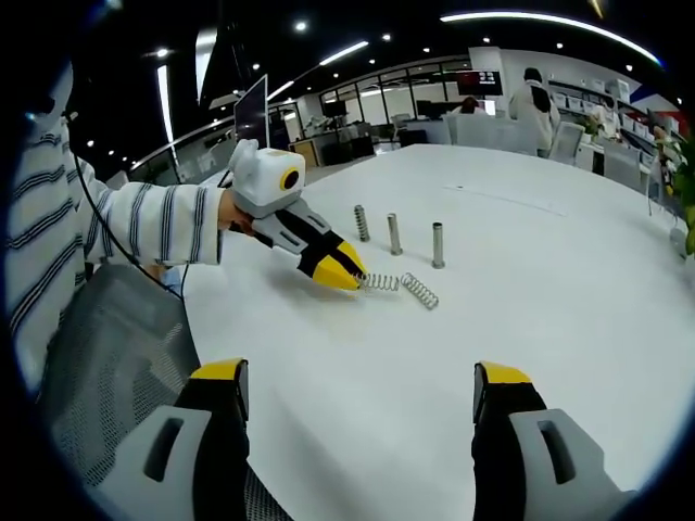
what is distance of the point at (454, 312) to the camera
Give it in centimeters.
21.5 cm
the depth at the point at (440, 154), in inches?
31.5 in
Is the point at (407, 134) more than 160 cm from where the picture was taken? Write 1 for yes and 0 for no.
1
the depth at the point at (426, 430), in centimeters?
13.1 cm
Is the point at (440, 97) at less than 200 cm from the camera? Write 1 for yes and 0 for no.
0
